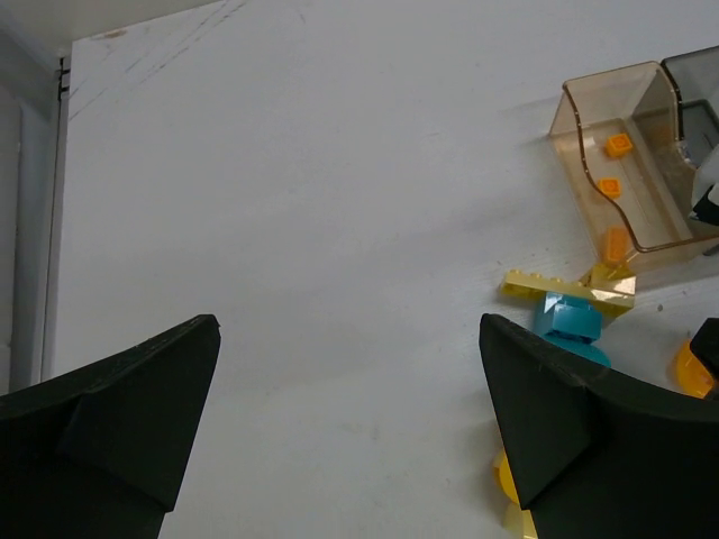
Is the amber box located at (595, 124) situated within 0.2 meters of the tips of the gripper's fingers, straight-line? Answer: no
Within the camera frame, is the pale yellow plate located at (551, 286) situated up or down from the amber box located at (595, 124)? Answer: down
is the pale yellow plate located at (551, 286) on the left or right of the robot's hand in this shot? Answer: right
